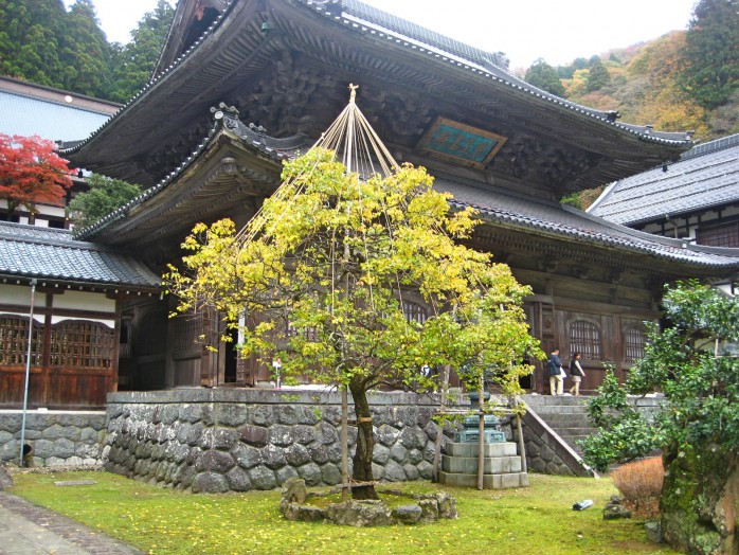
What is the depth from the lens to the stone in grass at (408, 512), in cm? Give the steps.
Edge pixels: (391, 515), (422, 510)
Real size parallel to the image plane ≈ 38.7 cm
Size in the image = √((422 − 391)² + (515 − 510)²) = 31 px
Focal length ≈ 680 px
Depth = focal length × real size / size in the image = 680 × 38.7 / 31 = 848.9 cm
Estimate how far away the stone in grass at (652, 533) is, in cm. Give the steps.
Edge pixels: (654, 520), (654, 543)
Real size parallel to the image plane ≈ 24.9 cm
Size in the image = 543 − 520 = 23 px
Depth = focal length × real size / size in the image = 680 × 24.9 / 23 = 736.2 cm
